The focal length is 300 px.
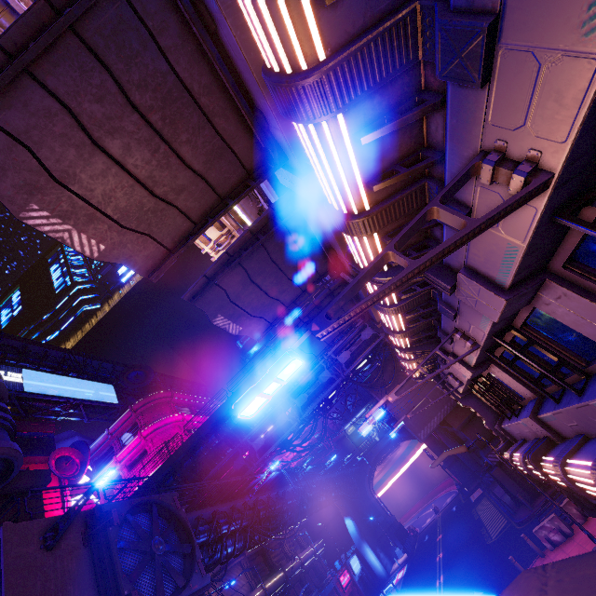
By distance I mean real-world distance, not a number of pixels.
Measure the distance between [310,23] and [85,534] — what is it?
16.5 meters

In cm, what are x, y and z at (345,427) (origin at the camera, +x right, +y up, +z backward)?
(861, -2377, -5453)

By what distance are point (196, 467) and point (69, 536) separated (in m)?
16.2

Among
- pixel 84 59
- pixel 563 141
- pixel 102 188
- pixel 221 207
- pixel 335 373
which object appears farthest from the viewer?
pixel 335 373

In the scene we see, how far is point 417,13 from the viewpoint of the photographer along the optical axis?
2293mm

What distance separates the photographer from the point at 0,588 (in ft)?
28.5

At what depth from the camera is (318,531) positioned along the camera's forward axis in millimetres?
49281

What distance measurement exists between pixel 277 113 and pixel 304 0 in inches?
149

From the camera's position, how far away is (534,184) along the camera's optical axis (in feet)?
7.84

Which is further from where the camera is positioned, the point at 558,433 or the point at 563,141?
the point at 558,433

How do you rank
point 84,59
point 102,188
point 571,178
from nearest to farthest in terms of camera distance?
point 571,178
point 84,59
point 102,188

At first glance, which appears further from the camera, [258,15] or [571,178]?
[571,178]

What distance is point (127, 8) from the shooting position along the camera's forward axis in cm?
425

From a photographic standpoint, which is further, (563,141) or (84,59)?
(84,59)

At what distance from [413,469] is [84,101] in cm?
8649

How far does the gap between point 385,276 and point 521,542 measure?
24.0 metres

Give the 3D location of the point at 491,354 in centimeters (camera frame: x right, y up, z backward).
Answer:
(447, -130, -690)

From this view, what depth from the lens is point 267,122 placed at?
6020 mm

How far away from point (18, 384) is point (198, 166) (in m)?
45.9

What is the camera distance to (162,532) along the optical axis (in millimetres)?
13250

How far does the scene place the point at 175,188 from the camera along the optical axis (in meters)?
6.17

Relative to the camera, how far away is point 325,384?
81.3 feet

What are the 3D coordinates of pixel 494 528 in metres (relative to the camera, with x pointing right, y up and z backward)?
(15.84, -18.62, -24.08)
